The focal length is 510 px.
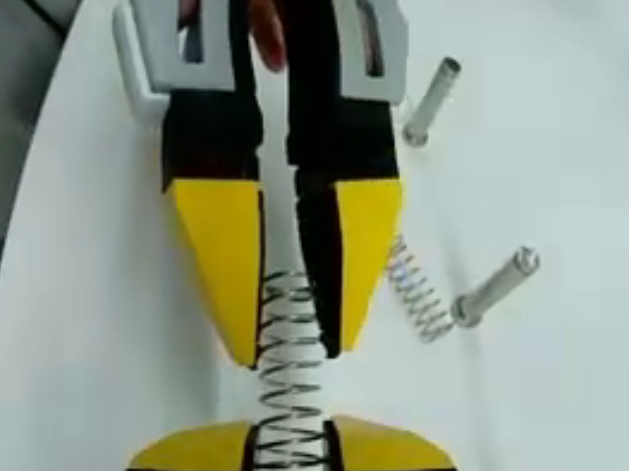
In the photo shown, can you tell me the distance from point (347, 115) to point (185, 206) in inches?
1.92

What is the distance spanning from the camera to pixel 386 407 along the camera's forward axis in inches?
8.17

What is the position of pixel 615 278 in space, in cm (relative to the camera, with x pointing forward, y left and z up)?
(27.2, -18.6, -2.9)

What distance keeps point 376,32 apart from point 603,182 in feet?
0.844

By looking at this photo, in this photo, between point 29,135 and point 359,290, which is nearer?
point 359,290

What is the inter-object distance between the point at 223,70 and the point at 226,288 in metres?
0.052

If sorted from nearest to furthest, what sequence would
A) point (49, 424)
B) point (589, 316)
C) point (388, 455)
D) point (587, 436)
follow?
point (388, 455) → point (49, 424) → point (587, 436) → point (589, 316)

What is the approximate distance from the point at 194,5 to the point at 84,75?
0.188 meters

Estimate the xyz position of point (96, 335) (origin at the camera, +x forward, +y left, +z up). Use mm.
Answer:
(196, 90, -43)

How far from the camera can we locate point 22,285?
0.651 feet

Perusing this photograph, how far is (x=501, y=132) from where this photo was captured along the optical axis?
0.313 meters

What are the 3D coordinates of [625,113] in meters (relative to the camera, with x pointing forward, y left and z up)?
(0.369, -0.270, 0.099)

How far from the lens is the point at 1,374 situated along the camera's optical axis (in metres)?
0.178

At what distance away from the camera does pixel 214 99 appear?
0.380 feet

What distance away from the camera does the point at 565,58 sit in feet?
1.271

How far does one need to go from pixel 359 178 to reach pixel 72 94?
207 mm

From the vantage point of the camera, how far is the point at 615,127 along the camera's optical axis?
0.353m

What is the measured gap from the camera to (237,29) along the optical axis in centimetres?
12.2

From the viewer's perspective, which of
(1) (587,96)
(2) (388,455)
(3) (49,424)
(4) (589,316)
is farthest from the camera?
(1) (587,96)

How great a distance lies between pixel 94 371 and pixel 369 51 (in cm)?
16.0

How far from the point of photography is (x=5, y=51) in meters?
0.244

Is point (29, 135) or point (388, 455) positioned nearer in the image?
point (388, 455)
